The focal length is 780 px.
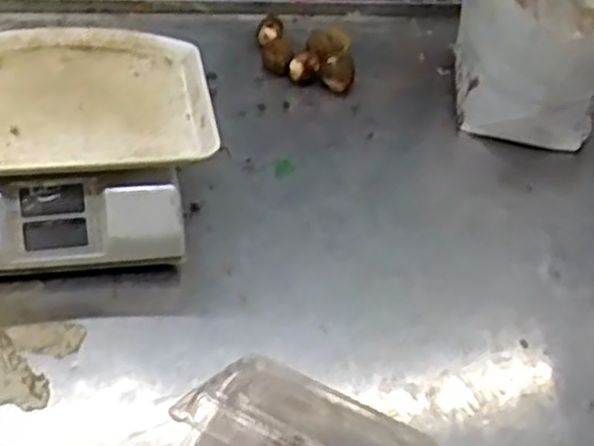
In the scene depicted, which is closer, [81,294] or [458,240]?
[81,294]

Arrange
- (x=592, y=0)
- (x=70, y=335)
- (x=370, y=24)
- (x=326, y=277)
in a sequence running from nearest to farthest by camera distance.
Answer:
(x=70, y=335) → (x=326, y=277) → (x=592, y=0) → (x=370, y=24)

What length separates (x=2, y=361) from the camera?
2.138 feet

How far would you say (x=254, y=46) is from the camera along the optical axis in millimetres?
1078

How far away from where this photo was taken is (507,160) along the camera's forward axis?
95.4 cm

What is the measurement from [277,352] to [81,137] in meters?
0.269

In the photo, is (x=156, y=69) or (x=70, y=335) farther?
(x=156, y=69)

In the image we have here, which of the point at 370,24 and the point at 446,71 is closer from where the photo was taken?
the point at 446,71

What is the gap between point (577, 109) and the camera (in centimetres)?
94.9

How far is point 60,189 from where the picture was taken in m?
0.692

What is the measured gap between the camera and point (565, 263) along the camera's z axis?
0.835 meters

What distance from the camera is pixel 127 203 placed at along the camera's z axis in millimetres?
711

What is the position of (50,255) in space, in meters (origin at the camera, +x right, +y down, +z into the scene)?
(-0.224, 0.030, 0.702)

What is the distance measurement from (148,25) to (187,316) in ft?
1.814

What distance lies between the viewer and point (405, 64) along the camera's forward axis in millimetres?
1078

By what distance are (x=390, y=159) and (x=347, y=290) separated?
0.741 ft

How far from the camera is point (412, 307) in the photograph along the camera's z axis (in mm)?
781

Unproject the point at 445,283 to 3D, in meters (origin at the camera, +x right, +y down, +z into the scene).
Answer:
(0.150, 0.061, 0.811)

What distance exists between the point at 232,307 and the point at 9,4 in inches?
24.17

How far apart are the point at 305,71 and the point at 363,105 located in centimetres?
8.9

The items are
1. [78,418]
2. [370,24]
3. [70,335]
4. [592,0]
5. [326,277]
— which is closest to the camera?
[78,418]

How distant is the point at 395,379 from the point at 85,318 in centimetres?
28.0

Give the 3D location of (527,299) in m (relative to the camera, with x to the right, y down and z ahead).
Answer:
(0.228, 0.075, 0.800)
